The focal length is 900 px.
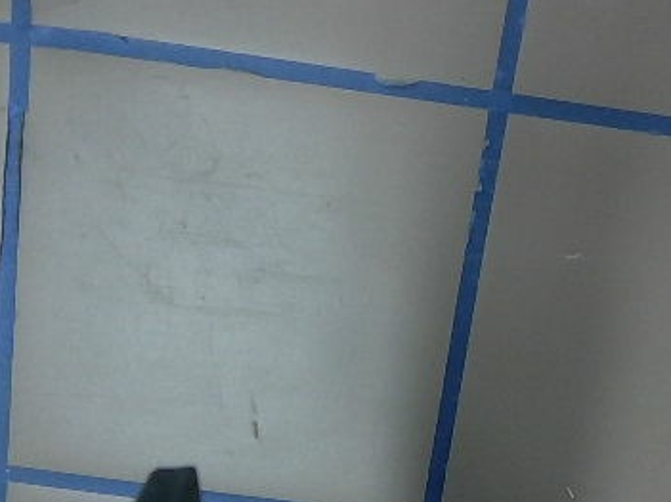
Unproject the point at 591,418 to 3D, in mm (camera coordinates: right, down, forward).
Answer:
(139, 91, 475)

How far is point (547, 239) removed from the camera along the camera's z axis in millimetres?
456

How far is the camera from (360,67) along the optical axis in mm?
444

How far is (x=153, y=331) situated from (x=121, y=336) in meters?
0.018

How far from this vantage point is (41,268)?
0.477 meters

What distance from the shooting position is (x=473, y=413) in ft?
1.570

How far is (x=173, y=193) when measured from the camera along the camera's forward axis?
0.464 metres

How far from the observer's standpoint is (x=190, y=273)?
1.550 feet

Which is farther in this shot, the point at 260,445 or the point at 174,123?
the point at 260,445

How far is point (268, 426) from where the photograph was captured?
48.8 cm

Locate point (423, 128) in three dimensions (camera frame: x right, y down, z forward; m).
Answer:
(0.044, -0.061, 0.448)

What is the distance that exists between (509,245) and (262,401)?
6.16 inches

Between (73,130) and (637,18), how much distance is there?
285mm

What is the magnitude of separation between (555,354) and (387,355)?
90 millimetres

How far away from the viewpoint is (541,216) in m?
0.454

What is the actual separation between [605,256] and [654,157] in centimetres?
5.6

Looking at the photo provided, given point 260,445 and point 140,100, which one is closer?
point 140,100

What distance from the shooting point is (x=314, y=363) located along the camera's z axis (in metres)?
0.479

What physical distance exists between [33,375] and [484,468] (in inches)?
9.78

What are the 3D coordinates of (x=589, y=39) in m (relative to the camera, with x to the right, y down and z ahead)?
(0.125, -0.104, 0.433)

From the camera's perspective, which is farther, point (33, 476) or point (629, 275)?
point (33, 476)
